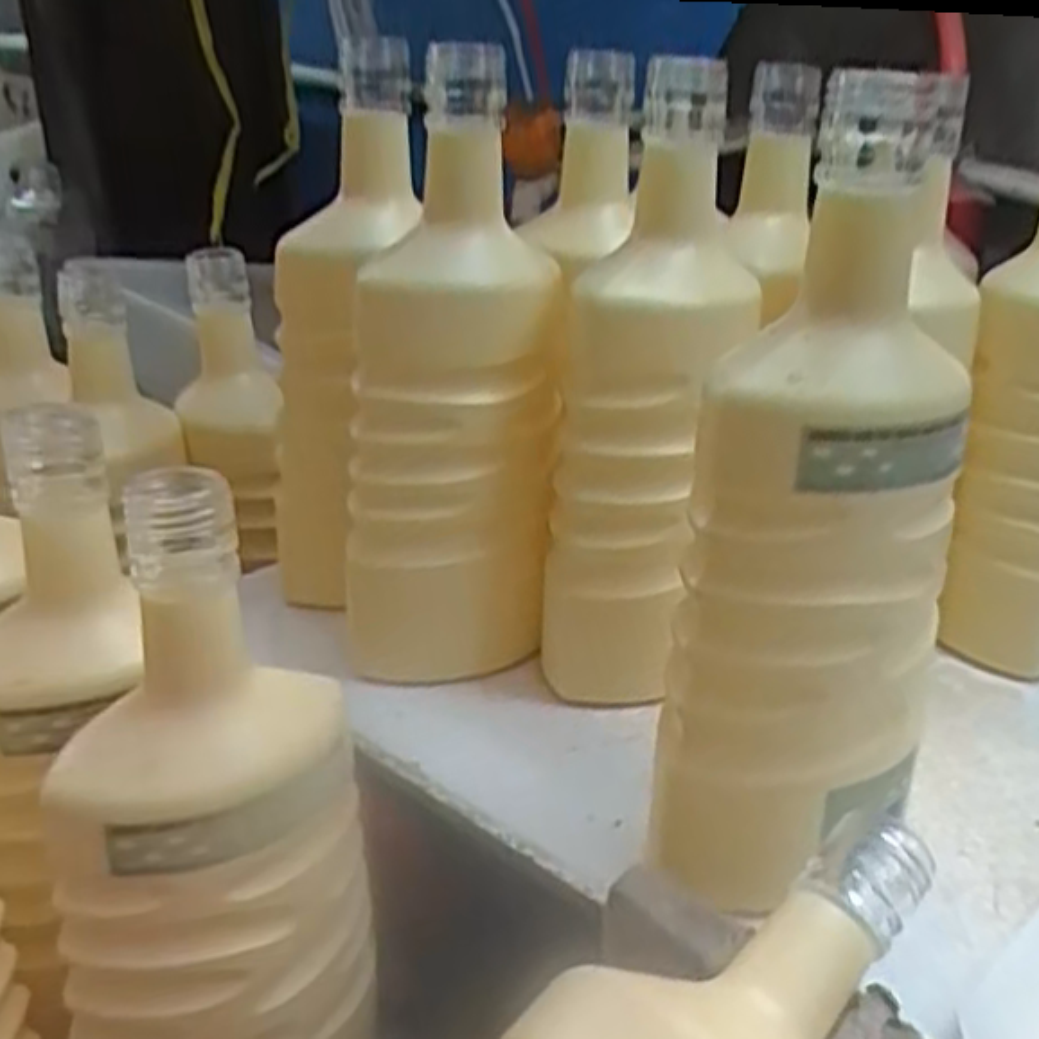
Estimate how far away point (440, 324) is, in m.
0.436
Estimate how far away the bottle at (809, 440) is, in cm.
34.6
